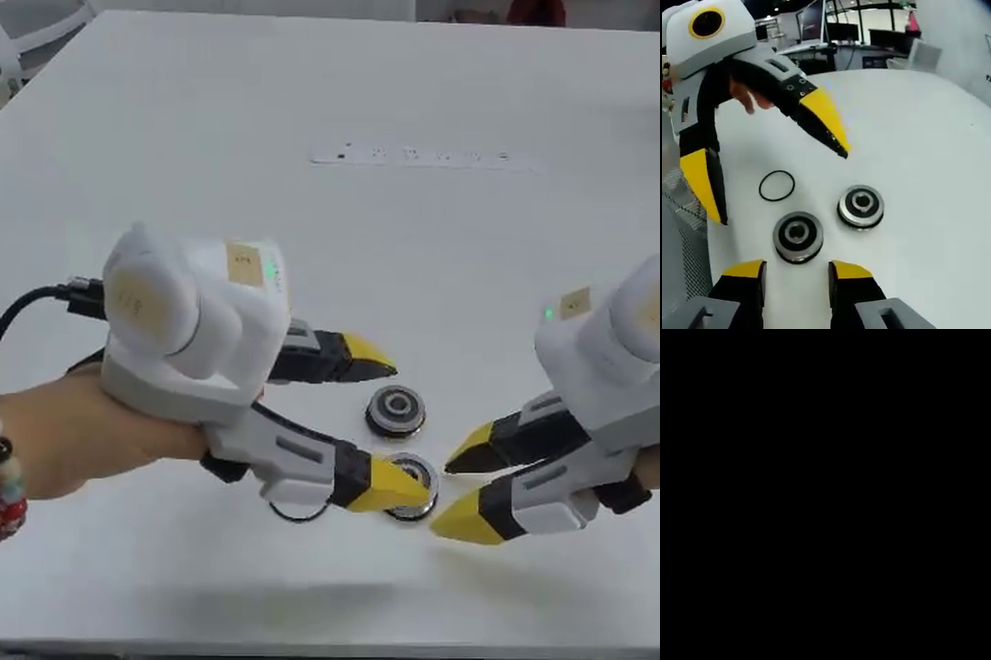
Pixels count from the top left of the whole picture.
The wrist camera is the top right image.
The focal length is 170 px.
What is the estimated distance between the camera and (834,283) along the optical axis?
7.6 centimetres

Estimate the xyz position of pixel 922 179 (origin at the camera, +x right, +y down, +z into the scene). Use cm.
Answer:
(12.3, 1.5, 18.6)

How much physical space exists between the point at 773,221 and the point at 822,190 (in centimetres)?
6.2

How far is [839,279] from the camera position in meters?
0.08

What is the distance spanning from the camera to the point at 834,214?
0.16 meters

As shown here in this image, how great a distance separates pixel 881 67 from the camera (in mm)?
1784

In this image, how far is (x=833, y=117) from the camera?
10.6 cm

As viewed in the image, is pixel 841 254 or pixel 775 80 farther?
pixel 841 254

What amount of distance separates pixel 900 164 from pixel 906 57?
2342mm

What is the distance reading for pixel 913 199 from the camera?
16.5 cm

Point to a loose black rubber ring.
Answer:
[777, 186]

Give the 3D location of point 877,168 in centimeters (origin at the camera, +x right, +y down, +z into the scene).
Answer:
(6.3, 0.4, 19.9)

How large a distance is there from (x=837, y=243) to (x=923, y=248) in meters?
0.09

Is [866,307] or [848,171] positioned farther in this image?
[848,171]

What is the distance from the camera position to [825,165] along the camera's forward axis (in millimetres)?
205

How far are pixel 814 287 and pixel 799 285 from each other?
0.01 m

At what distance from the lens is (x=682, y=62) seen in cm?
7.2

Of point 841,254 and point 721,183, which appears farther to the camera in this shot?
point 841,254
